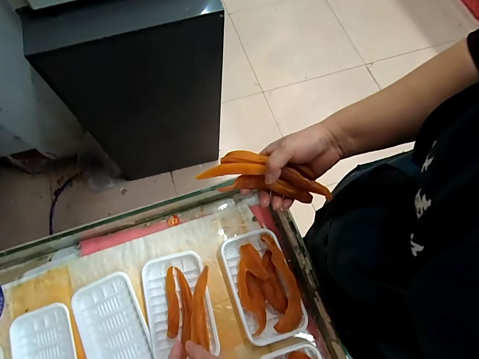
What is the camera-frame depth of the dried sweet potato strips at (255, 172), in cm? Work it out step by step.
Edges: (204, 171), (331, 198)
Physical size across the view ~ 17.8 cm
Apparent size = sqrt((331 - 204)**2 + (198 - 171)**2) = 130 px
Focal length ~ 270 px
Distance from the camera = focal length * physical size / apparent size = 270 * 17.8 / 130 = 37.0 cm
